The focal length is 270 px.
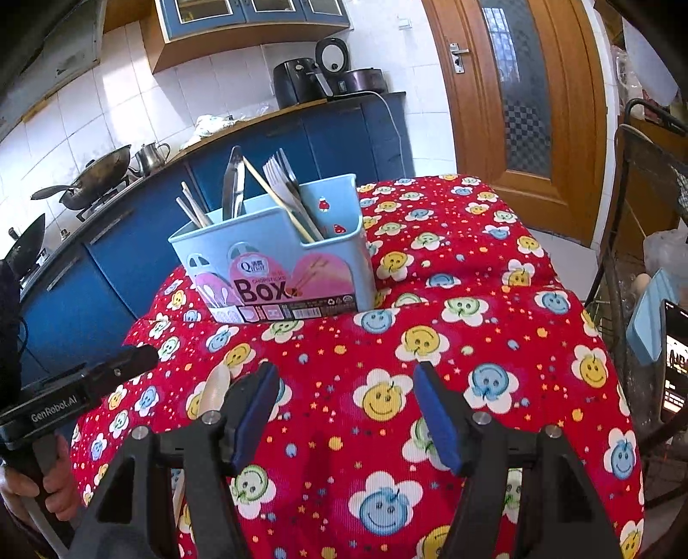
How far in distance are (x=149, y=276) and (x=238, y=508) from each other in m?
0.735

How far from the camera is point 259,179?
231mm

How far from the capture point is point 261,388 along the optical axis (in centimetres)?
9.6

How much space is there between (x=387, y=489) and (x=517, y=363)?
0.120 m

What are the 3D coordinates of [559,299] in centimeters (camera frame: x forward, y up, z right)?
(17.8, 0.0, 19.1)

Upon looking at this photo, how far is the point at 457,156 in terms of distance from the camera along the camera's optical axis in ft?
3.982

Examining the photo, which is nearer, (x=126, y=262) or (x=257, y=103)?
(x=126, y=262)

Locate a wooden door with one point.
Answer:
(529,86)

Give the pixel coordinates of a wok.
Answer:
(99,172)

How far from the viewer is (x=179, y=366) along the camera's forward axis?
0.235m

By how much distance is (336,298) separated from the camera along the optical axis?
0.232 m

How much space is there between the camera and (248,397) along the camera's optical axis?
3.44 inches

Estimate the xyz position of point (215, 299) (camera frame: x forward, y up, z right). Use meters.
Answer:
(0.252, 0.000, -0.135)

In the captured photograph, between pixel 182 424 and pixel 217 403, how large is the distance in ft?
0.164

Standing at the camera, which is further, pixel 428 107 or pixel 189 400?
pixel 428 107

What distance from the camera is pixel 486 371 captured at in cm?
15.7

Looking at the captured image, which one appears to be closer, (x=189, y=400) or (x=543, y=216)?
(x=189, y=400)

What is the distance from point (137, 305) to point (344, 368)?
744 mm

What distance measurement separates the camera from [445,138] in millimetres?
1214
